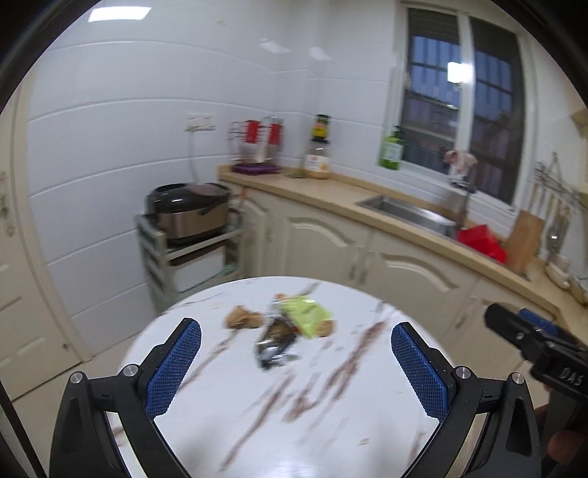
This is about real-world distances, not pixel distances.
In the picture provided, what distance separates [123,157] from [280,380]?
1077 mm

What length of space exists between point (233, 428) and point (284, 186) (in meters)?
1.062

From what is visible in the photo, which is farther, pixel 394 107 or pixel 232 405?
pixel 394 107

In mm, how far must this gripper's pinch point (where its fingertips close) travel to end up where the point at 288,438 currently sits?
224

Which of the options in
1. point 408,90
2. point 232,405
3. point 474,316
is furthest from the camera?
point 408,90

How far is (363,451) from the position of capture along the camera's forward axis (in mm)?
221

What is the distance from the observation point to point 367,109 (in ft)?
4.103

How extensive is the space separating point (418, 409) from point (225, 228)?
42.45 inches

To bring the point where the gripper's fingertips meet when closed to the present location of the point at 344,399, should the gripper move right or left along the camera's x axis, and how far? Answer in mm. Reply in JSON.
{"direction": "right", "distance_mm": 74}

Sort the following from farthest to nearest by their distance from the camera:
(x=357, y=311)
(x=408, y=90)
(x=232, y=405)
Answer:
1. (x=408, y=90)
2. (x=357, y=311)
3. (x=232, y=405)

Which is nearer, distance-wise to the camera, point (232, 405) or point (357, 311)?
point (232, 405)

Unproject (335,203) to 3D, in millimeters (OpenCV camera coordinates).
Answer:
(173, -232, 985)

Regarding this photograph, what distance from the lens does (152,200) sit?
2.941ft

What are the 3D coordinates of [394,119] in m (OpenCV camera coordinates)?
(0.638, -0.887, 1.217)

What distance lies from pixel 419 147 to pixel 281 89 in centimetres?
100.4

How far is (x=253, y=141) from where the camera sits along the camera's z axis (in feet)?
3.992

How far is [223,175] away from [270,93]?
666 mm

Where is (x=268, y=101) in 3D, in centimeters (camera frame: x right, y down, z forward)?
(-18.3, -104.1, 130.0)

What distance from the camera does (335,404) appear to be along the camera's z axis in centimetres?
29.1

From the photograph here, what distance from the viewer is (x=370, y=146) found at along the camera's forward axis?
134.1cm

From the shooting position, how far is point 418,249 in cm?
85.1

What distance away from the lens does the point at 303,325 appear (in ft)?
1.406

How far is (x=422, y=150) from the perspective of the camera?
4.048ft

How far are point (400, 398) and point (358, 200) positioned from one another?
96.3 cm

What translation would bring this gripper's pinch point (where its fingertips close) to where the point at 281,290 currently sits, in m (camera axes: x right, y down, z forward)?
(-0.032, 0.038, 0.389)

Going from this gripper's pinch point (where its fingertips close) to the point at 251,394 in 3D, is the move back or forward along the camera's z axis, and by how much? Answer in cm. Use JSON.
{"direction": "forward", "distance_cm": 15.8}
